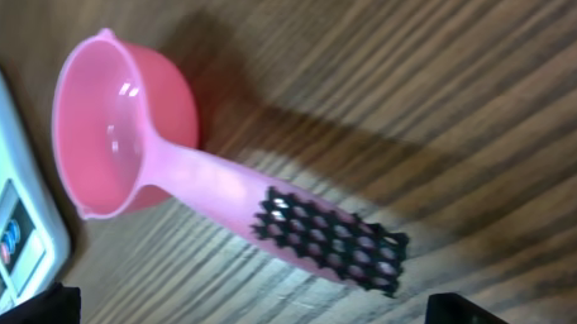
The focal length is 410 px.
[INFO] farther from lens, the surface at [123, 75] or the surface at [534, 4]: the surface at [123, 75]
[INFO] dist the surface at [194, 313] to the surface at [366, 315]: 8.4 cm
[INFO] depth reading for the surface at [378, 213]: 12.8 cm
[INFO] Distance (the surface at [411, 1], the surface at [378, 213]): 6.2 cm
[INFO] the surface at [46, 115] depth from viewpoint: 25.6 cm
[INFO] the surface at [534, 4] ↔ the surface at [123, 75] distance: 14.8 cm
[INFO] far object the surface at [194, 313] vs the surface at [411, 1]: the surface at [194, 313]
